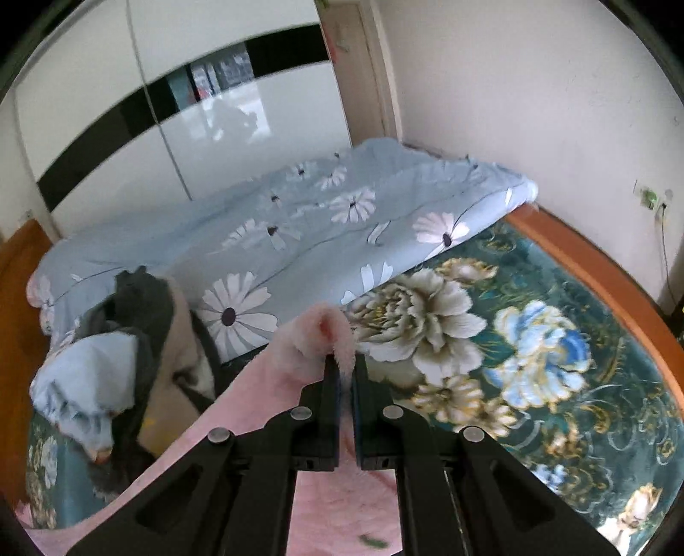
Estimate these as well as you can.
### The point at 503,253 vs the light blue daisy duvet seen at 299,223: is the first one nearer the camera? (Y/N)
Y

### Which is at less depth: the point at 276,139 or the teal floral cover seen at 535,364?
teal floral cover seen at 535,364

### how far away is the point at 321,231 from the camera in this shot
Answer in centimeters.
57.2

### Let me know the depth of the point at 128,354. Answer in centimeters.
27.0

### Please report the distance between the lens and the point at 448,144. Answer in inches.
77.4

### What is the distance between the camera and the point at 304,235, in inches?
22.5

